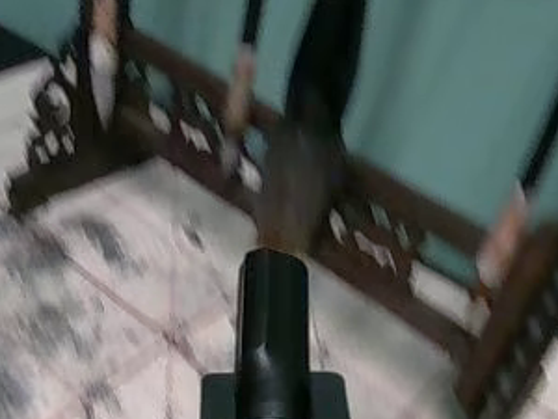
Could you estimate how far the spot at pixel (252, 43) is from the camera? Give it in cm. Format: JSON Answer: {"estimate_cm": 28.6}
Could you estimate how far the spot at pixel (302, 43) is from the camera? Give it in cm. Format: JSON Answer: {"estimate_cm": 25.3}
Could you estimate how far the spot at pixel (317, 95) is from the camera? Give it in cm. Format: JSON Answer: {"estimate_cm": 25.8}
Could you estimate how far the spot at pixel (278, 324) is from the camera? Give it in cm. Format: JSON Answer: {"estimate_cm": 16.7}
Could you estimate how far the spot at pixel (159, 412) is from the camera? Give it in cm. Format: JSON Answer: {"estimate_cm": 30.8}
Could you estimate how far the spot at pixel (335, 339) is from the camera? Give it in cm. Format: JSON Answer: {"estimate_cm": 35.8}
